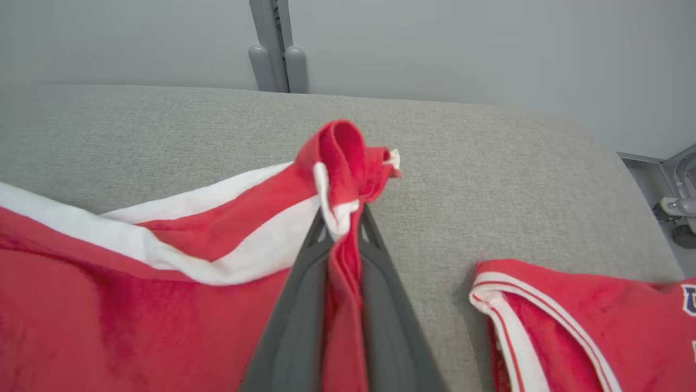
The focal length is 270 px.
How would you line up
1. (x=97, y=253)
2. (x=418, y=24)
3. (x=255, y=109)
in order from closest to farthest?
(x=97, y=253) → (x=255, y=109) → (x=418, y=24)

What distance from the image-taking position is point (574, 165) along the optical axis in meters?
0.248

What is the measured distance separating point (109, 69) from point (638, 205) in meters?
0.890

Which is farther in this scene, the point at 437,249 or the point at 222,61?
the point at 222,61

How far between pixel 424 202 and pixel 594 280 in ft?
0.404

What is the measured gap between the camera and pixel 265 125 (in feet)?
0.826

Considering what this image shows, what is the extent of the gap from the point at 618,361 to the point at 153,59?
764 millimetres

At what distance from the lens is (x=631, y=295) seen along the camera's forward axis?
0.546ft

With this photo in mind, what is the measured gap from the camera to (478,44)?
45.9cm

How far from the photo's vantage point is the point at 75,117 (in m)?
0.251

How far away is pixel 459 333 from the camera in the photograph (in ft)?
0.548

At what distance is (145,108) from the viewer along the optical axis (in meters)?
0.264

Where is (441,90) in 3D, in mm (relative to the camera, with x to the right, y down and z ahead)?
(199, -213, 552)

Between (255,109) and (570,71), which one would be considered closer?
(255,109)

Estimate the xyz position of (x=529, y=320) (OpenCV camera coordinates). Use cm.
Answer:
(10.7, 7.5, 15.1)

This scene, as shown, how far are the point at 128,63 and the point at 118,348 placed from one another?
0.625 metres

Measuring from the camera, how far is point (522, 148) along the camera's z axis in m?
0.254

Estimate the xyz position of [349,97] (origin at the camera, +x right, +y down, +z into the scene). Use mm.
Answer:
(4, -104, 292)

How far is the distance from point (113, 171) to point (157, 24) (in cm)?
40.5

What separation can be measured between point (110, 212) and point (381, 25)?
457 mm

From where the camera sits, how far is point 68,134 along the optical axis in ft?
0.777

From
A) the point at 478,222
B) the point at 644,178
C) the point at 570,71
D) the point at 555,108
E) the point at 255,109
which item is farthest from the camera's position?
the point at 644,178

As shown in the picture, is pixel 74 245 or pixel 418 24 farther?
pixel 418 24
